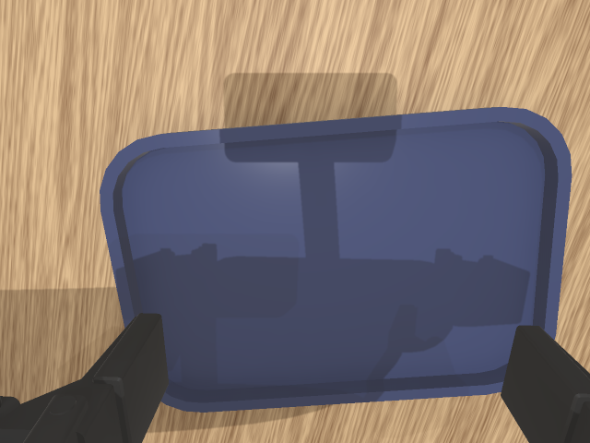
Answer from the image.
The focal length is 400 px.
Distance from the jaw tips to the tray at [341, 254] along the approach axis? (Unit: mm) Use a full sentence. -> Moving straight along its axis, the tool tip reaches the level of the tray at [341, 254] after 75mm.
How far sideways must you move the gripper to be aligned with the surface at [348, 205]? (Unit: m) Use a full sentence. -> For the fingers to line up with the surface at [348, 205], the hand should shift 0.010m right.
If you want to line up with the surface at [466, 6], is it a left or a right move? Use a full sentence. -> With respect to the fingers, the surface at [466, 6] is located on the right.
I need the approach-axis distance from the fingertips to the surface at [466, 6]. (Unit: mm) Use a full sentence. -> The forward distance from the fingertips along the gripper's pointing direction to the surface at [466, 6] is 88mm.
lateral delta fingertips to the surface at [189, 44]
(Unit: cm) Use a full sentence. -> To line the gripper up with the surface at [189, 44], it needs to move 5.7cm left.
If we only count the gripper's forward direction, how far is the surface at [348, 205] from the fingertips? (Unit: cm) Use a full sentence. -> The approach depth from the fingertips to the surface at [348, 205] is about 7.7cm.
